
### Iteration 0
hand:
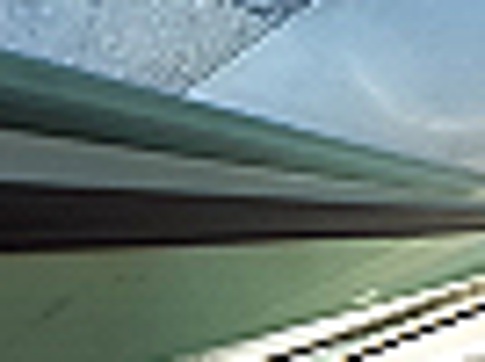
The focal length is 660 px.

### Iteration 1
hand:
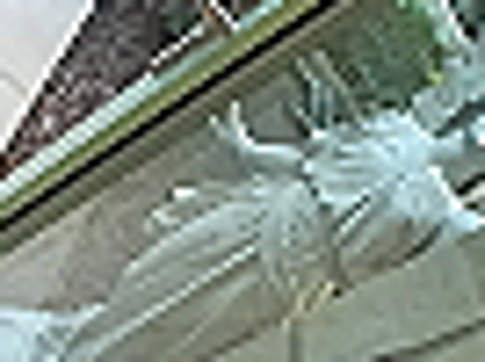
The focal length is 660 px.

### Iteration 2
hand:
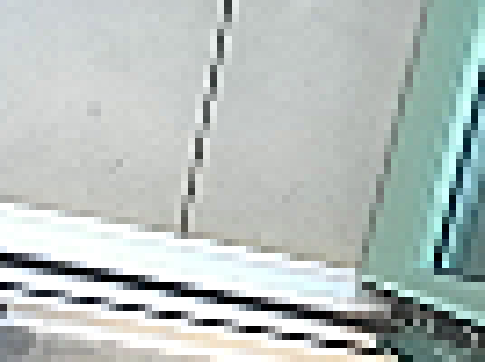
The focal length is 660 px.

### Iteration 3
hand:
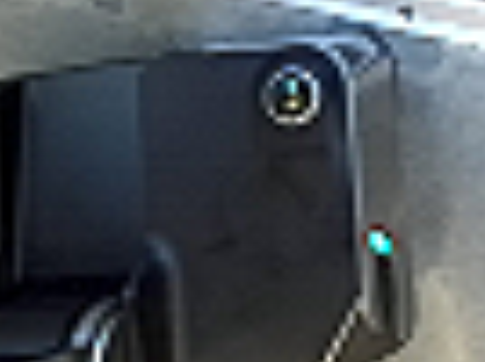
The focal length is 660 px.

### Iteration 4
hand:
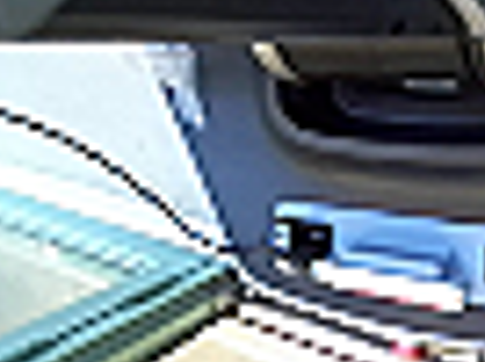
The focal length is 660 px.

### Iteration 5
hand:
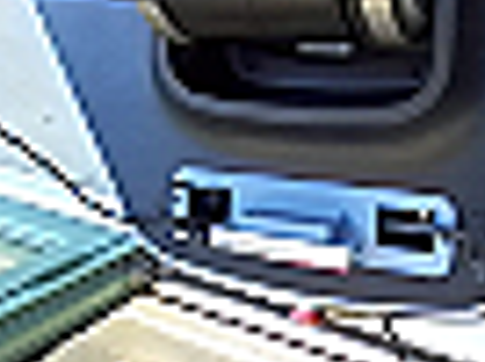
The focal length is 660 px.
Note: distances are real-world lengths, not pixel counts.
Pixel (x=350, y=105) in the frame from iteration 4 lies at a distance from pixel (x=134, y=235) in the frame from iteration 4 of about 768 mm.
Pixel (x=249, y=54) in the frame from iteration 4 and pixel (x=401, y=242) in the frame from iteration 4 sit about 180 mm from each other.
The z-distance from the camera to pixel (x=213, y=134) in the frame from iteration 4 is 549 mm.
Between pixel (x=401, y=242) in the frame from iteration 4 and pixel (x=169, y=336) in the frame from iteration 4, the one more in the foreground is pixel (x=401, y=242) in the frame from iteration 4.
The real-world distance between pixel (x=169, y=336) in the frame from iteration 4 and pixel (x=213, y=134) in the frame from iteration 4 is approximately 446 mm.
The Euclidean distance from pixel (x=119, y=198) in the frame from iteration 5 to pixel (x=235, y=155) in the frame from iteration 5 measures 135 mm.
